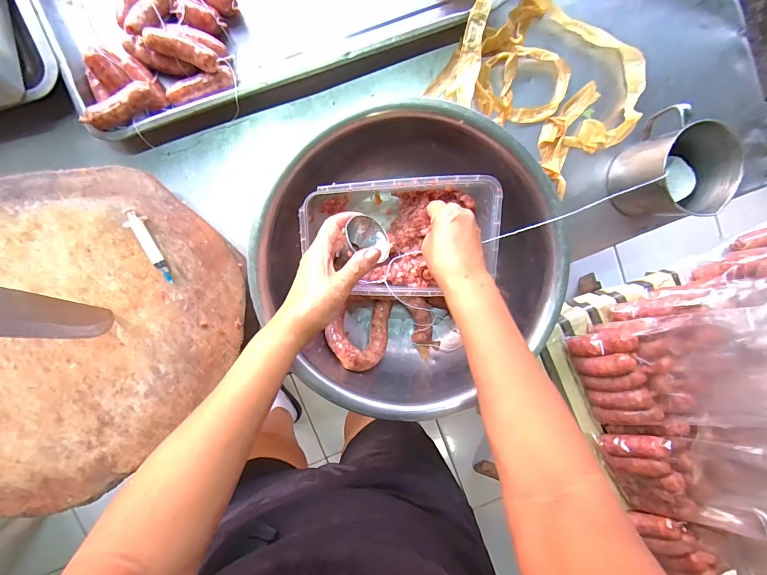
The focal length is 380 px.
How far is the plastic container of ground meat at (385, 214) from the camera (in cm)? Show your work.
Opposite edges: (298, 233), (499, 233)
Real size ≈ 27.1 cm
Size in the image = 499 − 298 = 201 px
Depth = focal length × real size / size in the image = 380 × 27.1 / 201 = 51.2 cm
